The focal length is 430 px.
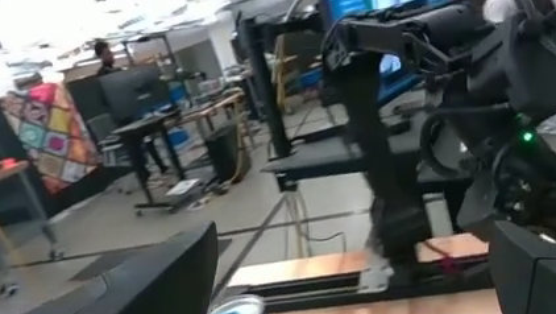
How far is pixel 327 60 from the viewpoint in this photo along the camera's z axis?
61.5cm

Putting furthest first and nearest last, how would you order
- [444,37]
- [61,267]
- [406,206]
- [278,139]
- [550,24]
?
1. [61,267]
2. [278,139]
3. [406,206]
4. [444,37]
5. [550,24]

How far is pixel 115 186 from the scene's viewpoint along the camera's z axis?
5.850 metres

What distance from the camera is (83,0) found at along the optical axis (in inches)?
199.96

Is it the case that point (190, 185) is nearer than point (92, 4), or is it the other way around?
point (190, 185)

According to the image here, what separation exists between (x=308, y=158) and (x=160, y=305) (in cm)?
109.3

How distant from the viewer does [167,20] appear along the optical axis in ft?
17.246

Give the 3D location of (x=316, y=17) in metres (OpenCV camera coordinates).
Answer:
(0.112, -0.392, 1.207)

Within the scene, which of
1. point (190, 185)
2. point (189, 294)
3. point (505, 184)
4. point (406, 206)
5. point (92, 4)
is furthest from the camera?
point (92, 4)

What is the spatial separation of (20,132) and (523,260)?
5940 millimetres

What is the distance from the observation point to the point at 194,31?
17.462 feet

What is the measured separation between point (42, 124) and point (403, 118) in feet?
17.282

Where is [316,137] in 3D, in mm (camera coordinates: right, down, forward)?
(122, -58, 1307)

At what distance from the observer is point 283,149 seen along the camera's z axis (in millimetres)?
1245

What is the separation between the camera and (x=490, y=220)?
33.1cm

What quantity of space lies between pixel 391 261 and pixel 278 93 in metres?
0.644

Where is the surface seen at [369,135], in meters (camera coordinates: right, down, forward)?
(0.141, -0.033, 0.646)

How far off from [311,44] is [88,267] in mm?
3201

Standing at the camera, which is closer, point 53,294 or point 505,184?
point 505,184

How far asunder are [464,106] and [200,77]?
5225 millimetres

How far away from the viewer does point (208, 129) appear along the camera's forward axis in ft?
16.095

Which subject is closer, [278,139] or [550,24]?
[550,24]

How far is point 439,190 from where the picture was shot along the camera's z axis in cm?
97.5
